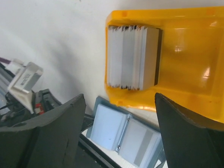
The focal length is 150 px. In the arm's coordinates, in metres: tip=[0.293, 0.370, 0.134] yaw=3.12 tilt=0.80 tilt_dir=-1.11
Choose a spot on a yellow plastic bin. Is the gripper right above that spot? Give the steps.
Yellow plastic bin: at (197, 61)
Going straight down, the gripper lands at: (141, 83)
Error right in the image: about 0.069 m
Error up in the image: about 0.029 m
Image right, in the arm's axes = (cos(yaw), sin(yaw)) = (cos(3.12), sin(3.12)) = (-1.000, 0.022)
Image up, in the arm's axes = (-sin(yaw), cos(yaw)) = (-0.022, -1.000)
Move = error right * image right + error up * image up = 0.069 * (-1.000, 0.022) + 0.029 * (-0.022, -1.000) = (-0.070, -0.027) m
Goal = tip + move = (0.293, 0.370) + (-0.070, -0.027) = (0.223, 0.343) m
Distance to move = sqrt((-0.070)^2 + (-0.027)^2) = 0.075 m
Lined up (within 0.02 m)? 0.075 >= 0.02, so no
